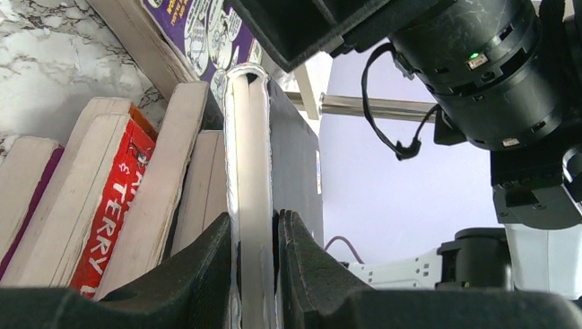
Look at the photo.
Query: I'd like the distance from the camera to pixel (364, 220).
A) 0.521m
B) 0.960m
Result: B
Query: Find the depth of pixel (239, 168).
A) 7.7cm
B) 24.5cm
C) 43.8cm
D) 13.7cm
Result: D
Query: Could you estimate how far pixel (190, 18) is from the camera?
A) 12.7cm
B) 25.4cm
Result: B
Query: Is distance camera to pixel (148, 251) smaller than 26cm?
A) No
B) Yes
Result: B
